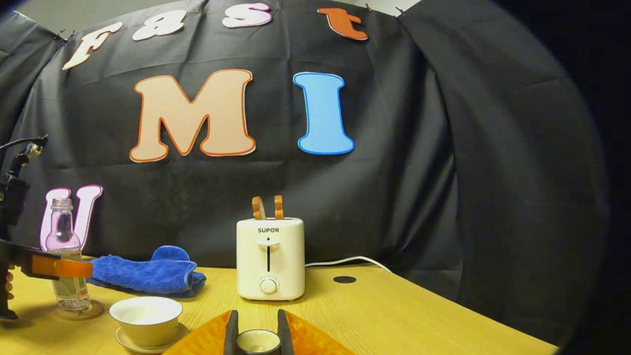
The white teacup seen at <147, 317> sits 0.17 meters from the camera.
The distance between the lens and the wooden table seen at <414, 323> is 0.26 meters.
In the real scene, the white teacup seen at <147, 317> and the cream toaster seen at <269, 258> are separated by 0.23 meters, point to point.
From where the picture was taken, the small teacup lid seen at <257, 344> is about 0.09 meters away.
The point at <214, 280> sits 0.48 meters from the camera.
